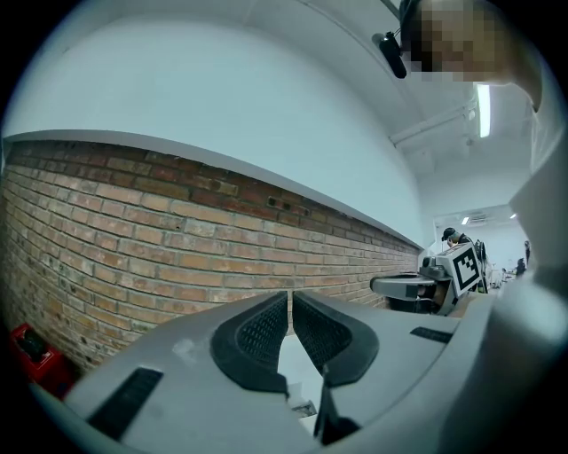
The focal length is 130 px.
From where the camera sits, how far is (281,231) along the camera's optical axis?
0.60 meters

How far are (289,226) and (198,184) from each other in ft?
1.39

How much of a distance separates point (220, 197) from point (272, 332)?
510 mm

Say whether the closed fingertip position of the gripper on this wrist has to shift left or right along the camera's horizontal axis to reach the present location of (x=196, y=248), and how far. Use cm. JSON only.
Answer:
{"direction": "left", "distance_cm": 32.4}

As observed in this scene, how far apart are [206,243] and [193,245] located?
45 mm

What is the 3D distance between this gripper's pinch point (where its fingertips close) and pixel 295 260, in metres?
0.52

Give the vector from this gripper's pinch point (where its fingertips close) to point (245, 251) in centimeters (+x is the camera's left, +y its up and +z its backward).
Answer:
(16.5, -4.5, -40.0)

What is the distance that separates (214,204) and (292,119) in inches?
20.36

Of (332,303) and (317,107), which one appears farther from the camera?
(317,107)

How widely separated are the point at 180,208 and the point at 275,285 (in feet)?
1.60

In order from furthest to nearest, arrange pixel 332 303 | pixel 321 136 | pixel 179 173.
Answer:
pixel 321 136 → pixel 179 173 → pixel 332 303

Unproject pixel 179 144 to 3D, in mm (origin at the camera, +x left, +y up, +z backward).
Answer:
(328, 254, -314)

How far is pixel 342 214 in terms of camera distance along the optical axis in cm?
82.1

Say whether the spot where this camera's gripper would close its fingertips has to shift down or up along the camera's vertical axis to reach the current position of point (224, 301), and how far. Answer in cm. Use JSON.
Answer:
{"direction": "down", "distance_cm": 23.0}

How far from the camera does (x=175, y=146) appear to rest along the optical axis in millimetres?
320

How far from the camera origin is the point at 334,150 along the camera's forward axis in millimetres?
647

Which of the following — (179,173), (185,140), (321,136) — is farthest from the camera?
(321,136)

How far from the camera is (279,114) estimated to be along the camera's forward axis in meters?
0.49

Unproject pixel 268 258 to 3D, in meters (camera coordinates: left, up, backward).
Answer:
(0.071, -0.135, -0.553)

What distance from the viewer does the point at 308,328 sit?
0.264ft

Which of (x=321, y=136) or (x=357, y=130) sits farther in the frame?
(x=357, y=130)

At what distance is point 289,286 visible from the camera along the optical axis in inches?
23.04

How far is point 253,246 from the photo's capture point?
0.53 m

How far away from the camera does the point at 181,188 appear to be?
0.41 m

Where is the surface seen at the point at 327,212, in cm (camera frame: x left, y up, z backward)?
(-24.9, 8.3, -75.8)

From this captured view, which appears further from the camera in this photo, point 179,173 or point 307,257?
point 307,257
